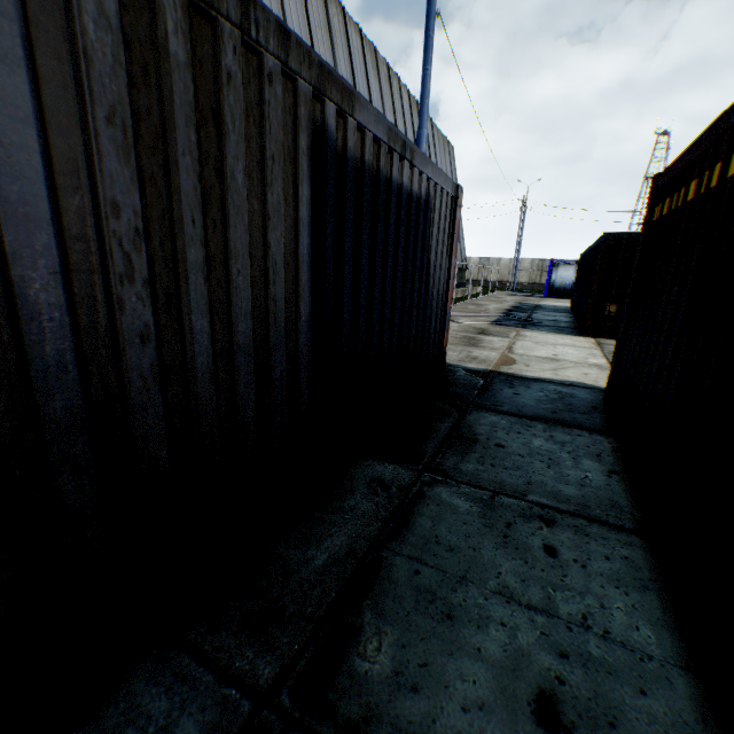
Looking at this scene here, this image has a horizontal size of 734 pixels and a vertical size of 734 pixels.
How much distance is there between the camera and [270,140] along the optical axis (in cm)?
205

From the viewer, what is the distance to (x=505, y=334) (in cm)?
1096

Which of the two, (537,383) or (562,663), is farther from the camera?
(537,383)

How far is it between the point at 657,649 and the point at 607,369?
21.4 feet

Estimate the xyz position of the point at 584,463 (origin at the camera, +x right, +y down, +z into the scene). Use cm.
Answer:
(211, 94, 357)

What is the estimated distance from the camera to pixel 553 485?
10.4 ft

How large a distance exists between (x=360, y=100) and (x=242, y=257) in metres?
1.75

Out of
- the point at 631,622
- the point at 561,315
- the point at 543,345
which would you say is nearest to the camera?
the point at 631,622

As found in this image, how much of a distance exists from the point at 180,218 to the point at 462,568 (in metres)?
2.45

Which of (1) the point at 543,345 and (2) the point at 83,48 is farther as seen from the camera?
(1) the point at 543,345

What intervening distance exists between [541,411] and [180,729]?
4.71 metres

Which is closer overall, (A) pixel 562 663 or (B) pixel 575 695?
(B) pixel 575 695

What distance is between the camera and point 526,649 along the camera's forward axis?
70.0 inches

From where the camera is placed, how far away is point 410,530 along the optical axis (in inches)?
101

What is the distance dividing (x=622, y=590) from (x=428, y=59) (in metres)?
10.9

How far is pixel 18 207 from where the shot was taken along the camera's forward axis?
116cm

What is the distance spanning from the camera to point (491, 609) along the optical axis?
1981 millimetres

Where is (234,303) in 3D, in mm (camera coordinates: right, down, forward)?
(-723, -348, 2004)

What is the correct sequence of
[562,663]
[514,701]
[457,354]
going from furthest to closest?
[457,354] > [562,663] > [514,701]

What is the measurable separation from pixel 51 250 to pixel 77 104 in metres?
0.51

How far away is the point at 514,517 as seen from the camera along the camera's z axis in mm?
2734

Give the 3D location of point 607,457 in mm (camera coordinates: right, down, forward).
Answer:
(2440, 914, 3727)

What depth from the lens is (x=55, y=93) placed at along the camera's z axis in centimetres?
121
